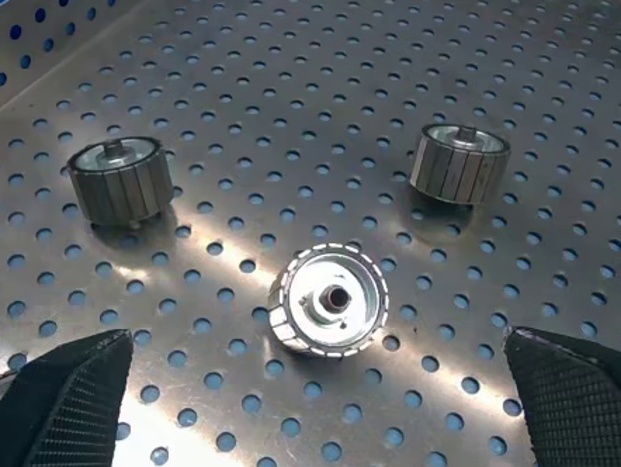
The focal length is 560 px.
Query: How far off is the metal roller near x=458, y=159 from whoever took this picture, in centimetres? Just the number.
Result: 22.7
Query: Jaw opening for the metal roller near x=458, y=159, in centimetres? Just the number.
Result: 3.5
